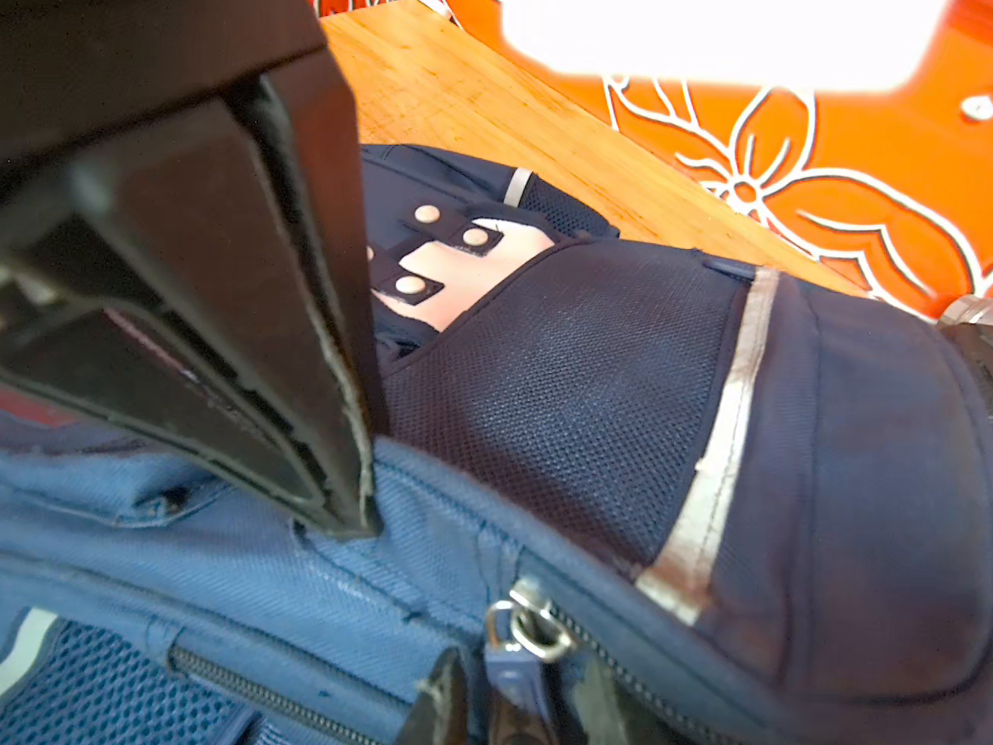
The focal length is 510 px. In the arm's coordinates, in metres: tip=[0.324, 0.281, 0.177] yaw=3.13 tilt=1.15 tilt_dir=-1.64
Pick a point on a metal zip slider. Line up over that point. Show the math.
Metal zip slider: pixel (524, 742)
Where the gripper would land: (524, 668)
Offset right in the picture ≈ -0.003 m
Offset up in the picture ≈ -0.013 m
Picture right, in the arm's axes = (cos(yaw), sin(yaw)) = (cos(3.13), sin(3.13)) = (-1.000, 0.012)
Picture up, in the arm's axes = (-sin(yaw), cos(yaw)) = (-0.012, -1.000)
Move = offset right × picture right + offset up × picture up = -0.003 × (-1.000, 0.012) + (-0.013) × (-0.012, -1.000) = (0.003, 0.013) m
New position = tip + move = (0.324, 0.281) + (0.003, 0.013) = (0.327, 0.294) m
Distance to move = √(0.003² + 0.013²) = 0.013 m
Lined up already (within 0.02 m)? 0.013 < 0.02, so yes
